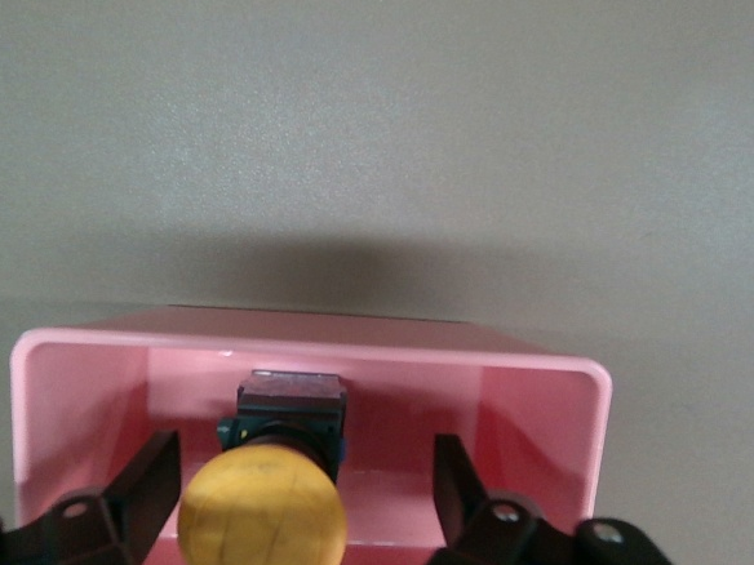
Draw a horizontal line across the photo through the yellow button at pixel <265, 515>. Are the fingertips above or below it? In the photo, the fingertips are above the yellow button at pixel <265, 515>.
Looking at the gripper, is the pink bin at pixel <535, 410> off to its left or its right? I'd say right.
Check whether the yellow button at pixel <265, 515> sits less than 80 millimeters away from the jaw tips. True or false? true
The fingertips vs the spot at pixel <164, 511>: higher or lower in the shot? In the shot, the fingertips appear higher than the spot at pixel <164, 511>.
